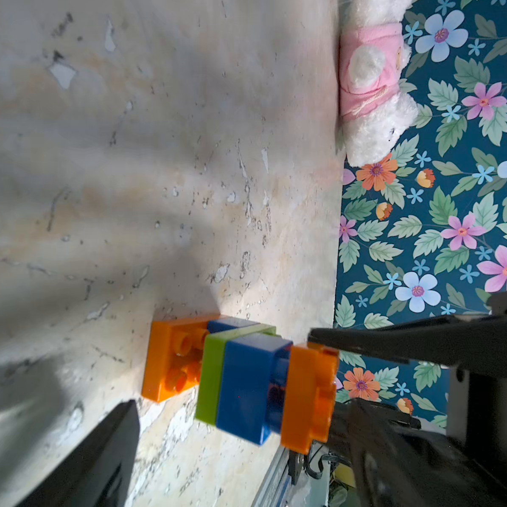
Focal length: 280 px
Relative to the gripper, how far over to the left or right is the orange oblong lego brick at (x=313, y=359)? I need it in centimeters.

right by 2.4 centimeters

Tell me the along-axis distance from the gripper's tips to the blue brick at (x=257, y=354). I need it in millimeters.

approximately 18 millimeters

